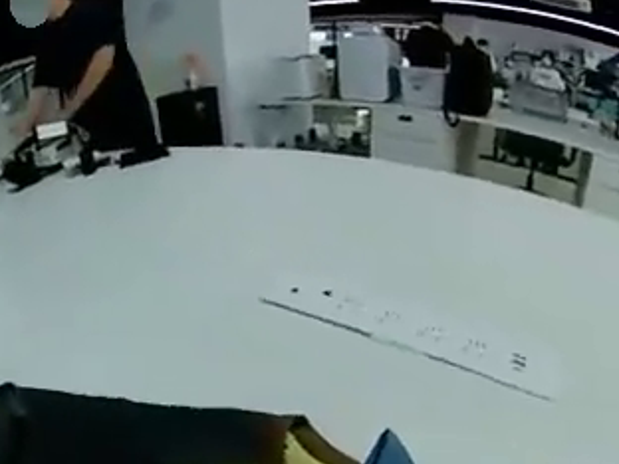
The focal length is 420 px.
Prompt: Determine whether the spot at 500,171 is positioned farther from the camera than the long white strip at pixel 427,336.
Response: Yep.

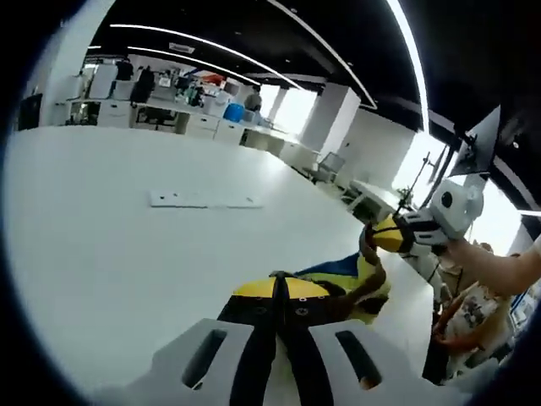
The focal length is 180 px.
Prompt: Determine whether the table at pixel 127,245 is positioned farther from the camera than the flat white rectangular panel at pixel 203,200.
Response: Nope.

